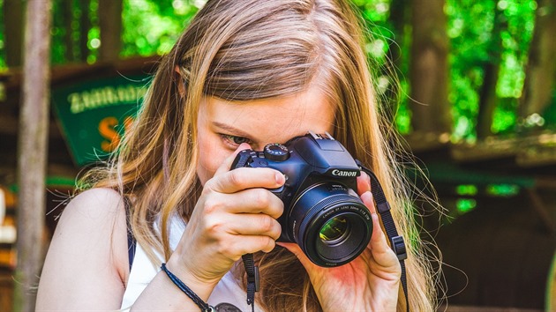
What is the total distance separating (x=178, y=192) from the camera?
5.76ft

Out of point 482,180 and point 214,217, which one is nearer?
point 214,217

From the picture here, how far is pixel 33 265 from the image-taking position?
179 inches

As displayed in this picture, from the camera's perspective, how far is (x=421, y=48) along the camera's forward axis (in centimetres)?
784

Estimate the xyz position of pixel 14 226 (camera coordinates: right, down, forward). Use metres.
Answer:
(-3.81, 1.03, 10.33)

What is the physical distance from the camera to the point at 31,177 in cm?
455

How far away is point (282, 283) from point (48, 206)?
678cm

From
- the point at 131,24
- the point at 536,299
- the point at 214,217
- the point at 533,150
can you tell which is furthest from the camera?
the point at 131,24

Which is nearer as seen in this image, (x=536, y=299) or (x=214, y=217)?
(x=214, y=217)

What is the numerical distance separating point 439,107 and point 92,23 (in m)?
6.66

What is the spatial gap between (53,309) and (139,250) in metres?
0.24

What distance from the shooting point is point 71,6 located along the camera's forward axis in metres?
10.6

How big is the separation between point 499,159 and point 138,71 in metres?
3.13

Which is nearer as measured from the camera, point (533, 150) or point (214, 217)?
point (214, 217)

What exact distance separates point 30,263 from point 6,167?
242 cm

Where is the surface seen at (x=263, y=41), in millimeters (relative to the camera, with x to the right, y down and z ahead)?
(-36, -285, 1777)

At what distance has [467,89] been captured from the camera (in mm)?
13211

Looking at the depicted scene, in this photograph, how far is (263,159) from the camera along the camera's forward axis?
1.63 metres

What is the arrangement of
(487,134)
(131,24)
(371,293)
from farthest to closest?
(131,24) → (487,134) → (371,293)

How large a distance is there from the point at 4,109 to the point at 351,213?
503cm

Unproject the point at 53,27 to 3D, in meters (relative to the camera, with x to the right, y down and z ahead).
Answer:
(-3.79, -2.16, 12.02)

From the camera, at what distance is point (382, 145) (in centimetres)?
203

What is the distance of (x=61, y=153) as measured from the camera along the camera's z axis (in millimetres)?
6824
